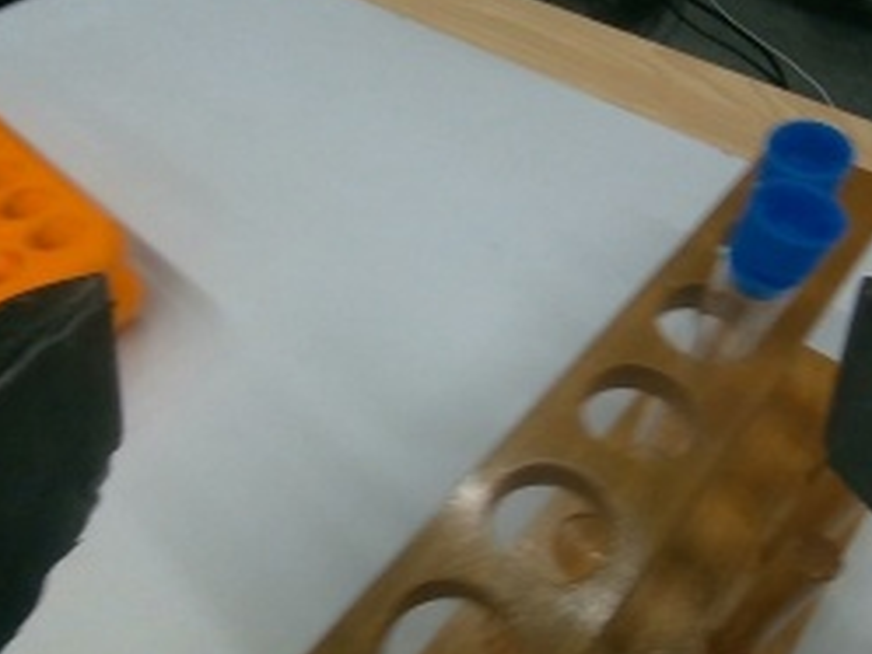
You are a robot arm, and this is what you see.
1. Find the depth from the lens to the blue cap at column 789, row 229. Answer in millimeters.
134 mm.
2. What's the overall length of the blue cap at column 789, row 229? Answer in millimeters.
22 mm.
